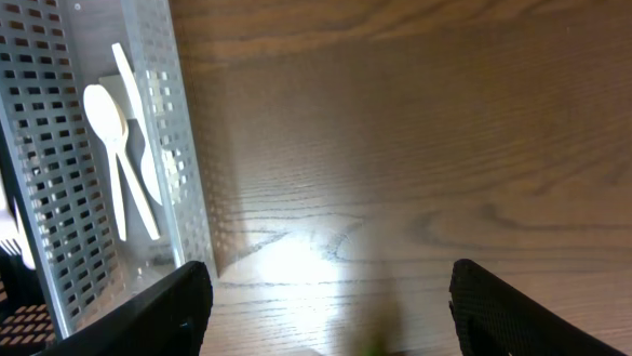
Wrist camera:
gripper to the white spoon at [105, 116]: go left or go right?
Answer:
left
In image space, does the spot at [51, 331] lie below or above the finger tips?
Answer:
below
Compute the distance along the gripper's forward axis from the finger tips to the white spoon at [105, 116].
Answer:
roughly 25.3 cm
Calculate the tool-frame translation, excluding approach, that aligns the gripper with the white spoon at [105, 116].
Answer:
21.5 cm to the left; 3.1 cm down
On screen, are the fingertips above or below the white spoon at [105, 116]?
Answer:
below
